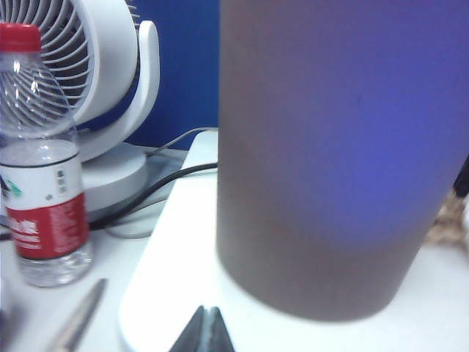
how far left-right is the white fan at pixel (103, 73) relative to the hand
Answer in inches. left by 5.3 in
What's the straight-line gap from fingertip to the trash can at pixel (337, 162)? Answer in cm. around 12.3 cm
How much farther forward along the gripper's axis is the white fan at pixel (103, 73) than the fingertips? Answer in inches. around 11.2 in
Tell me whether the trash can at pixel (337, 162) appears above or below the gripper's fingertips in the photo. above
